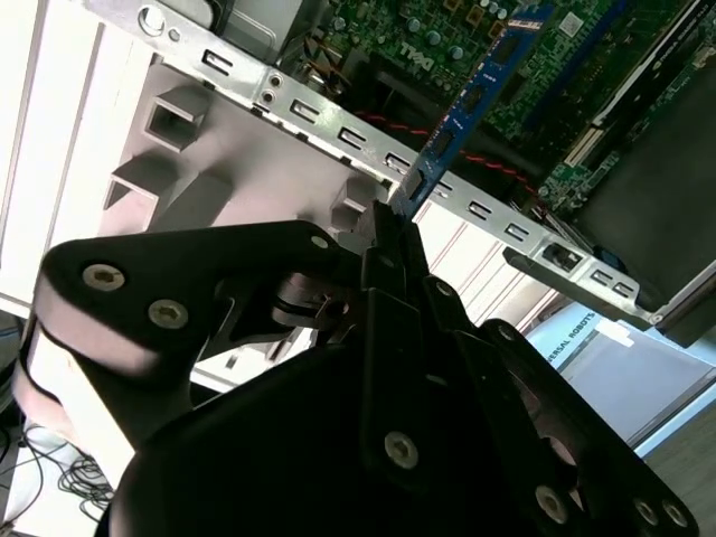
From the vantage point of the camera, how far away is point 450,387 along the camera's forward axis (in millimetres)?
95

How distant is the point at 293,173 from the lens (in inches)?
14.33

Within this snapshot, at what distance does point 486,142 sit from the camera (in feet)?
0.653

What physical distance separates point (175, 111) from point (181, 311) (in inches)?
10.54

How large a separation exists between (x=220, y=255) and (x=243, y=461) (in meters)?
0.046

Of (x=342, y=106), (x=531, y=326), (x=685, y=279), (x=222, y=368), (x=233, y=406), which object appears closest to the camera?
(x=233, y=406)

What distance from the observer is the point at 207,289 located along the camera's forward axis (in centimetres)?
8.5

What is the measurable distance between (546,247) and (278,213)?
0.235 m

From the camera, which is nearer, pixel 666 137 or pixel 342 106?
pixel 342 106

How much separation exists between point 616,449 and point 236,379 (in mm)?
445

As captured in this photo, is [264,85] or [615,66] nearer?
[264,85]

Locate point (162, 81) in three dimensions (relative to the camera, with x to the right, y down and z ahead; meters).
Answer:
(-0.145, -0.137, 0.328)

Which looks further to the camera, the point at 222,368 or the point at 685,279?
the point at 222,368

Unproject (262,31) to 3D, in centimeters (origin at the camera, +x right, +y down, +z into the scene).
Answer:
(-3.8, -9.4, 17.7)

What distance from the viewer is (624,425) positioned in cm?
49.6

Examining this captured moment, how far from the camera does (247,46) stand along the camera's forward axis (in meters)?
0.180

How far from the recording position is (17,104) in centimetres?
33.9

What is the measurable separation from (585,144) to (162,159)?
32.9 cm

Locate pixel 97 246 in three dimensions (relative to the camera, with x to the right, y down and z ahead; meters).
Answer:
(-0.048, -0.003, 0.081)

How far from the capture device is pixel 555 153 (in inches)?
11.09

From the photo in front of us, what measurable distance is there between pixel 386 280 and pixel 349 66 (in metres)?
0.214

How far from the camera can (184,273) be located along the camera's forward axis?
8.5cm

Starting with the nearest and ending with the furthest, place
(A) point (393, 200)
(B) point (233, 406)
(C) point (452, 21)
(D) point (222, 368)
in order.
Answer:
(B) point (233, 406)
(A) point (393, 200)
(C) point (452, 21)
(D) point (222, 368)
